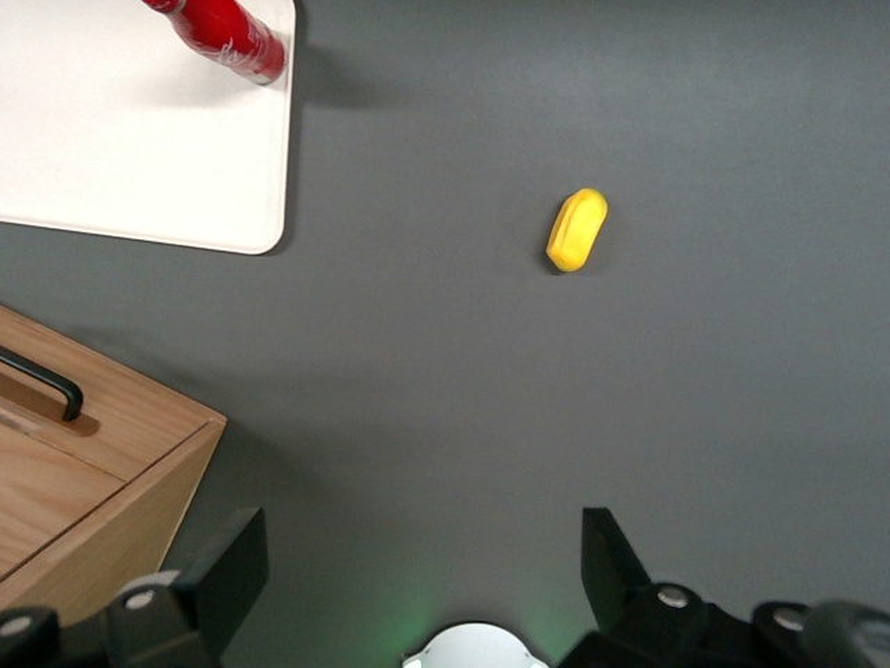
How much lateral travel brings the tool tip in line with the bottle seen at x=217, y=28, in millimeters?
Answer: left: 173
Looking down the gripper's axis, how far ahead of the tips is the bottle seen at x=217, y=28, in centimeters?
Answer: 29
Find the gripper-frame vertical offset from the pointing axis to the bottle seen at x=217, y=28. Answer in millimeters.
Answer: up: 255
